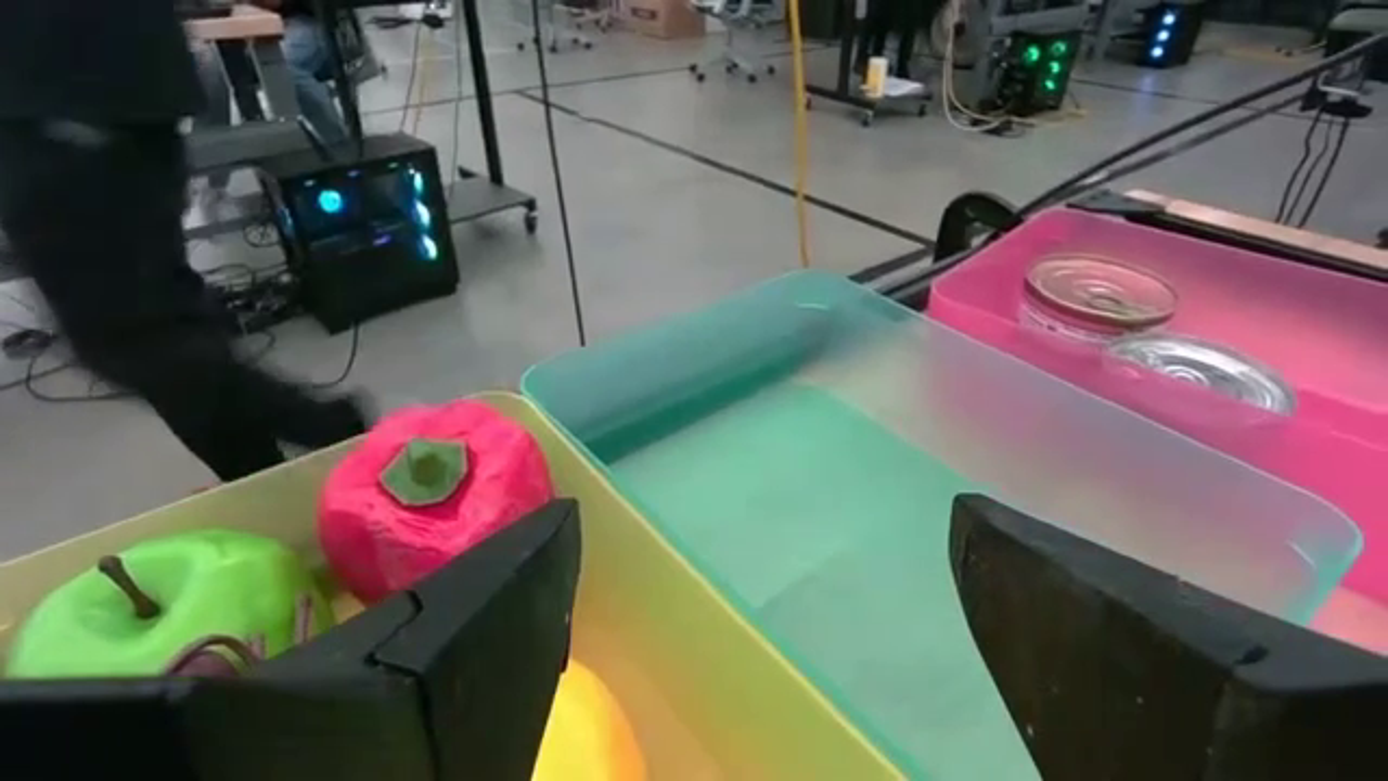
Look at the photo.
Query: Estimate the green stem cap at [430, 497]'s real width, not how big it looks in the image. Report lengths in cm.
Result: That'd be about 2.7 centimeters.
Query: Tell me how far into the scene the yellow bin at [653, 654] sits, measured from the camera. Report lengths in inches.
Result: 9.4 inches, roughly.
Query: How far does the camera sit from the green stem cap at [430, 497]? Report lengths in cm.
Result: The camera is 21.9 centimeters from the green stem cap at [430, 497].
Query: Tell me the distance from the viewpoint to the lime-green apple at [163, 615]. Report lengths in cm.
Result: Its depth is about 18.5 centimeters.
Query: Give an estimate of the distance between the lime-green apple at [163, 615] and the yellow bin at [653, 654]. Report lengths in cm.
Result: About 14.1 centimeters, straight-line.
